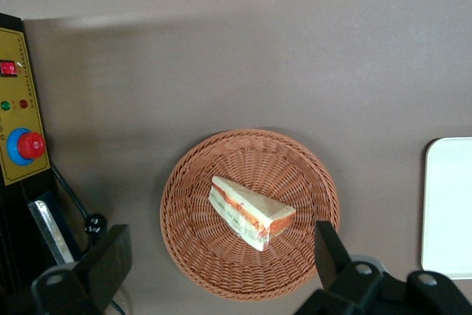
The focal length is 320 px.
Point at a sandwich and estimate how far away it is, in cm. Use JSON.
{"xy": [249, 211], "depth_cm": 45.2}
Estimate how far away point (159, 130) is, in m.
0.552
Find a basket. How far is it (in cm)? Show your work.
Pixel: (188, 242)
Opposite edges: (209, 291), (286, 137)
Size in pixels = sqrt((286 - 209)^2 + (291 - 137)^2) = 172 px
Physical size: about 28.9 cm
Distance = focal length * physical size / size in pixels = 320 * 28.9 / 172 = 53.8 cm
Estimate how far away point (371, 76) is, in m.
0.538
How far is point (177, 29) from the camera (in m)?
0.531
